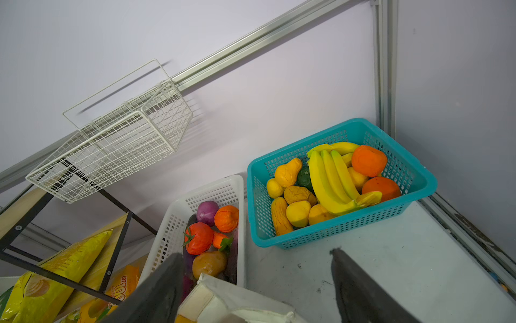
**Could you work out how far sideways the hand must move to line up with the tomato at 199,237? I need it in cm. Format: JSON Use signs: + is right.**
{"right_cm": -13.6}

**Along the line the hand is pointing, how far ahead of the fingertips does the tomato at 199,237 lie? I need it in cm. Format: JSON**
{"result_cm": 26.1}

